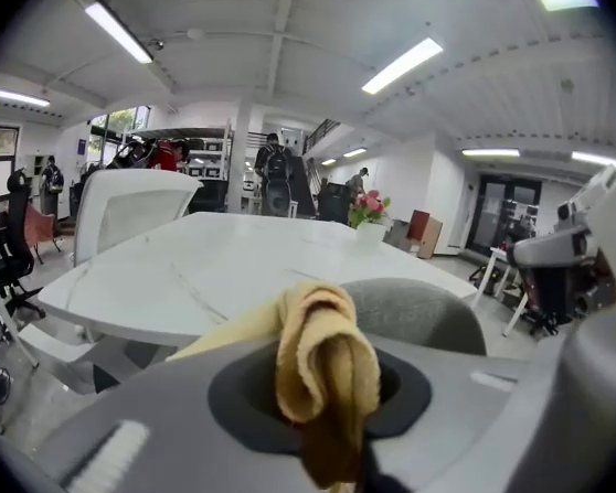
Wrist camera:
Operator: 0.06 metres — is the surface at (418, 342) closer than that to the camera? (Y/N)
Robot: N
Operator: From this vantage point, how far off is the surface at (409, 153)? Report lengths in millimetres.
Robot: ~3267 millimetres
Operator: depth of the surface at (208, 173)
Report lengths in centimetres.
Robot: ~237.2 centimetres
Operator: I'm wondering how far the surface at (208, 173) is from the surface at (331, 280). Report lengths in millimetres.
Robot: ~2993 millimetres
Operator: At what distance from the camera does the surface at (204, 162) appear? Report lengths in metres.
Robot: ~2.329 metres
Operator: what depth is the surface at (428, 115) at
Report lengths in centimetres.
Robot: ~213.5 centimetres
